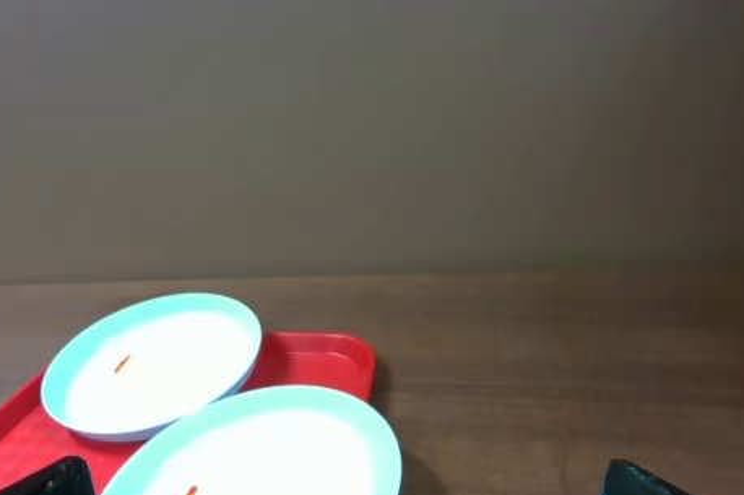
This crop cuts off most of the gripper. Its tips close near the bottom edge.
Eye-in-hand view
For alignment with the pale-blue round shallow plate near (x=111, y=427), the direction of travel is left.
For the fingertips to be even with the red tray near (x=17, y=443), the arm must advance 9.6 inches.
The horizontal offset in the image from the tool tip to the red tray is 10.1 inches left.
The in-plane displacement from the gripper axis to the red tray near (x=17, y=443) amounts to 10.1 inches left and 8.1 inches down.
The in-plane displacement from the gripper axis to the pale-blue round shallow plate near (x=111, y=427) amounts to 7.0 inches left and 7.4 inches down.
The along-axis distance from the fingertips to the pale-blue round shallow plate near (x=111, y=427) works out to 9.6 inches.
